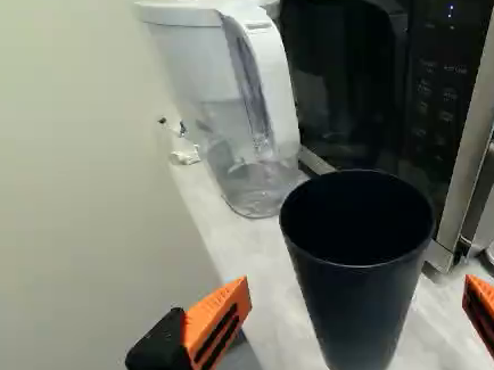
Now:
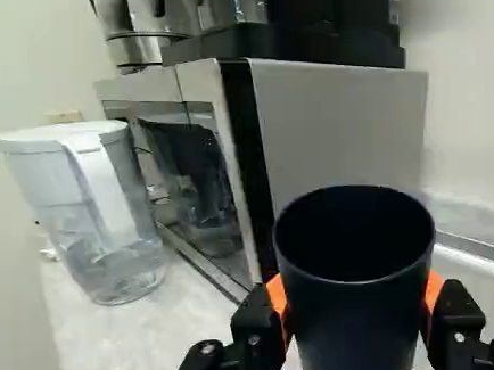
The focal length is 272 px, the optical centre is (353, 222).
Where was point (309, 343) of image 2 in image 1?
moved
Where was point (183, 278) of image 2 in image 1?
hidden
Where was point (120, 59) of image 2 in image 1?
out of view
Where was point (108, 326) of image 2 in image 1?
[255, 240]
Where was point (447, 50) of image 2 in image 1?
out of view
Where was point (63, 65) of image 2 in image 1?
out of view
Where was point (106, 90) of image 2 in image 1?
out of view
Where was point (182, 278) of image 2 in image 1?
hidden
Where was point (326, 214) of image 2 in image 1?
moved
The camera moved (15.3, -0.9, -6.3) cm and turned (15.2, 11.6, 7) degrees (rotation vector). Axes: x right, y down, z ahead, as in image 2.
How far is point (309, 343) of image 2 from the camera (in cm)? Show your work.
In image 1: it moved, so can't triangulate
Depth: about 13.1 cm
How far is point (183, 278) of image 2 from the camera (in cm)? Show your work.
In image 1: hidden, so can't triangulate
Depth: about 48.2 cm
